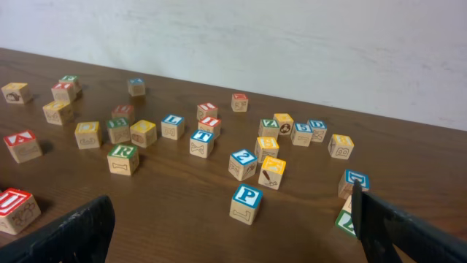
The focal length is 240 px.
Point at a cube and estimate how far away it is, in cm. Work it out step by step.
Location: (20, 211)
Endpoints: (20, 191), (20, 231)
Apparent span = 231 - 191 = 40 px
Real span ≈ 4.0 cm
Depth = focal length * real span / apparent span = 240 * 4.0 / 40 = 24.0 cm
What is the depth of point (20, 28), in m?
0.661
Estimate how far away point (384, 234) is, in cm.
7.9
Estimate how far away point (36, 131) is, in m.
0.394
